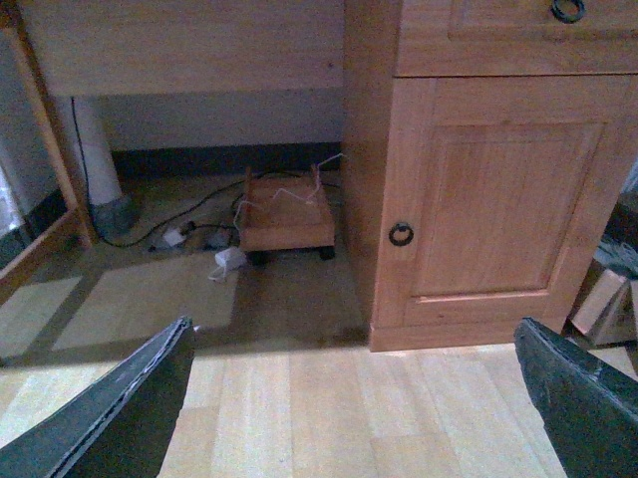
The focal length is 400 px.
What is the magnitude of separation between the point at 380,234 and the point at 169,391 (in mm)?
595

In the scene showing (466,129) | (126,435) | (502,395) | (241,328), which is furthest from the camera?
(241,328)

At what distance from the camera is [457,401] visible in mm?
713

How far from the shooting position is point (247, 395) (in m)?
0.730

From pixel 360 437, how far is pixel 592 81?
64.5cm

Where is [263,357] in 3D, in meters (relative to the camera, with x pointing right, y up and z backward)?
(-0.113, -0.232, -0.810)

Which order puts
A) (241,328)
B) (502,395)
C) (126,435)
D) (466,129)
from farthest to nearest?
(241,328)
(502,395)
(466,129)
(126,435)

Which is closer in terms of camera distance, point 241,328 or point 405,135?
point 405,135

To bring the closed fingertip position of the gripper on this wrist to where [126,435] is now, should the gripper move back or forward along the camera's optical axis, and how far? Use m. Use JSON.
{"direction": "back", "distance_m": 0.029}

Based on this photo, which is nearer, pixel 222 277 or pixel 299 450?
pixel 299 450

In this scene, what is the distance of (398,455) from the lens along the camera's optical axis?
63.0 cm

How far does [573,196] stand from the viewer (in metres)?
0.655

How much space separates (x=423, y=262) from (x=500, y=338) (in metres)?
0.275

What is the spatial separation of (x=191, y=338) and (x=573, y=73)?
0.649 meters

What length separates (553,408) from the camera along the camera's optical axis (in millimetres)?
86

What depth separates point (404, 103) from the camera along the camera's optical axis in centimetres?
55.3

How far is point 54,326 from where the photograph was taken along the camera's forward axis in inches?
35.01

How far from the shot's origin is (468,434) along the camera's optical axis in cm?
66.0

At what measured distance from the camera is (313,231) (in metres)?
1.061

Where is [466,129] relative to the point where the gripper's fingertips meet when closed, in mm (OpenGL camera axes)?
(208, 190, -480)

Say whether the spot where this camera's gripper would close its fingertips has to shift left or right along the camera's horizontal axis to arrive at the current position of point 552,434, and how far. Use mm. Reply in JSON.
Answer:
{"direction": "right", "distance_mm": 44}

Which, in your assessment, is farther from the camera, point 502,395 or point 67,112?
point 67,112

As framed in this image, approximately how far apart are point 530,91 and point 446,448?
56.3 centimetres

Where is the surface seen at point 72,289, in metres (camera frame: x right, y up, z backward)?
(-0.627, -0.116, -0.999)

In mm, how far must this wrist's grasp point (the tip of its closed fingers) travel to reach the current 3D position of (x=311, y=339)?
772

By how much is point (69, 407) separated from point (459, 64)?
588 millimetres

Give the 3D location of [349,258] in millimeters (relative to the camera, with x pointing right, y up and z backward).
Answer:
(75, -36, -987)
